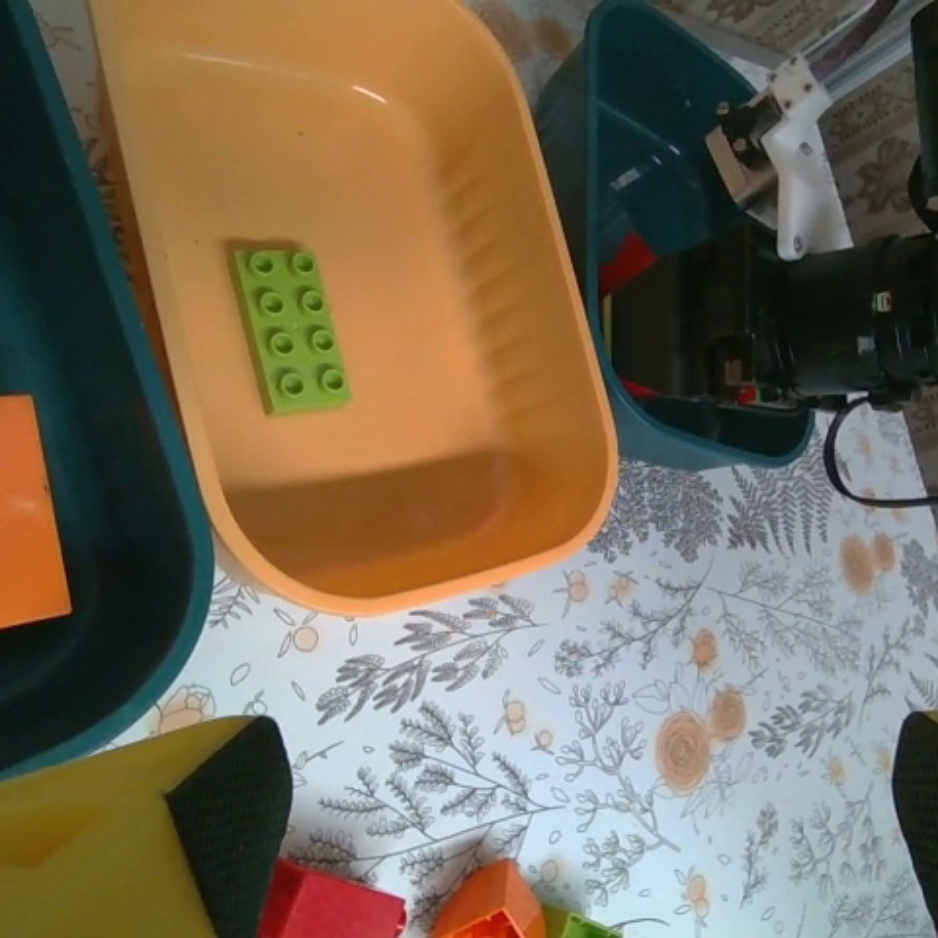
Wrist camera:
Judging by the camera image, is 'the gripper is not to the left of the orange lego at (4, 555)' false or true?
true
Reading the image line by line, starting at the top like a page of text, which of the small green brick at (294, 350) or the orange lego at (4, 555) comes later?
the orange lego
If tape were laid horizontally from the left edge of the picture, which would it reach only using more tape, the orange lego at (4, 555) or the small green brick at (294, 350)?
the small green brick
